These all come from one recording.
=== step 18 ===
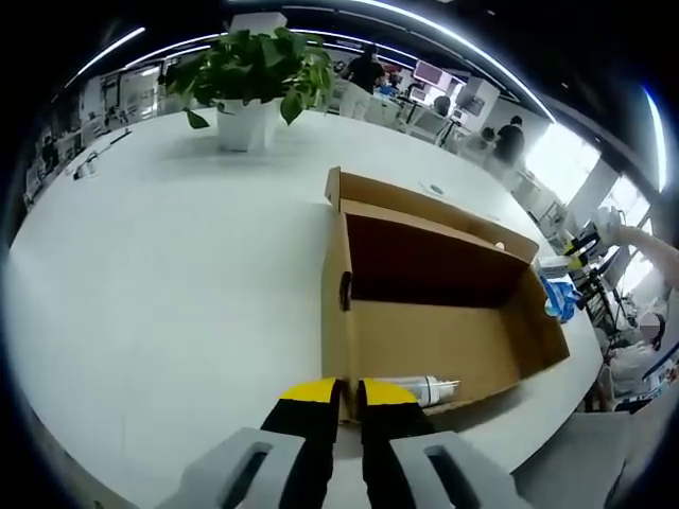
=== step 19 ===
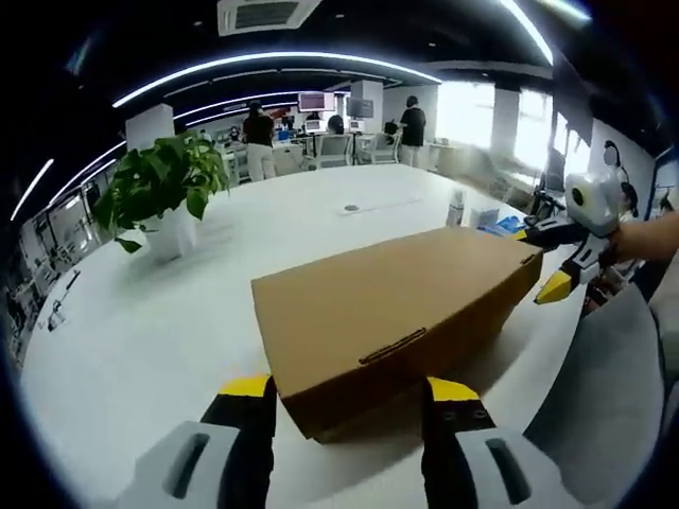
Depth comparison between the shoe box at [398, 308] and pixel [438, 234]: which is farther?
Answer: pixel [438, 234]
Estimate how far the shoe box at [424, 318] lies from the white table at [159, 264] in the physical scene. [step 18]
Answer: about 31.7 centimetres
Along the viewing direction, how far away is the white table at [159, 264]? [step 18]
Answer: about 19.4 centimetres
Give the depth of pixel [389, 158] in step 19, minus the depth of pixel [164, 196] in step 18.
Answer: 265.9 centimetres
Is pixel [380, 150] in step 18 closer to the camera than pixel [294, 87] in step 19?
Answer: yes
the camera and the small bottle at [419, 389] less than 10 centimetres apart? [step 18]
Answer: no
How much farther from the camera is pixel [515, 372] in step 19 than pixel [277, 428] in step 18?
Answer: 14.6 centimetres
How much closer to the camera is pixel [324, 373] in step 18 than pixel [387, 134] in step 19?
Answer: 238.9 centimetres
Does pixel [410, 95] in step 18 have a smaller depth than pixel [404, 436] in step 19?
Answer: no
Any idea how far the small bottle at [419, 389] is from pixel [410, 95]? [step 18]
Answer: about 349.9 centimetres
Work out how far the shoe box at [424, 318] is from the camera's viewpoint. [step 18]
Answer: about 23.4 centimetres
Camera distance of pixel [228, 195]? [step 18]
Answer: about 29.6 centimetres
